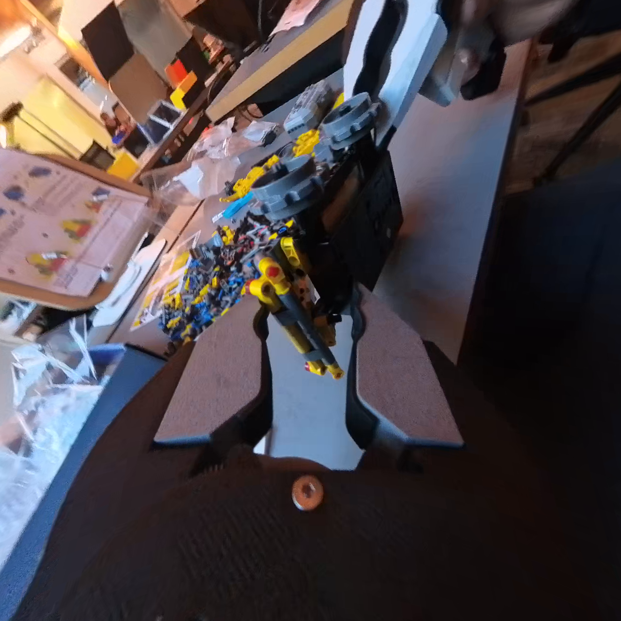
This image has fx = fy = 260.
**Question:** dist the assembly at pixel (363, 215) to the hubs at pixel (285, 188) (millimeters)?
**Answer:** 64 mm

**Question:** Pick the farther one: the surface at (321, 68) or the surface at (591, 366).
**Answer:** the surface at (321, 68)

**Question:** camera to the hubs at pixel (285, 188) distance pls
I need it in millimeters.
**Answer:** 104 mm

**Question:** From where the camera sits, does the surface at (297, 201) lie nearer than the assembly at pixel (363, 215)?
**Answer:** yep

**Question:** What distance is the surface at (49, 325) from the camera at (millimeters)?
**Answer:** 1482 mm

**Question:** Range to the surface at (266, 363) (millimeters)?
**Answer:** 84 mm

